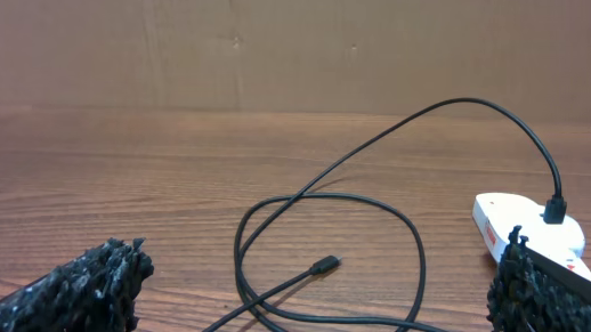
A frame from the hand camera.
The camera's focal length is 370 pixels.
### Give me the side offset to the black connector at pixel (556, 208), measured from the fingertips. Use a full sentence.
Centering the tool tip on the black connector at pixel (556, 208) calls for a sideways translation of 18.4 centimetres right.

### How much farther forward along the approach axis is the black connector at pixel (556, 208) than the fingertips? Use a full sentence.
Looking down the gripper's axis, the fingertips are behind the black connector at pixel (556, 208) by 16.5 centimetres.

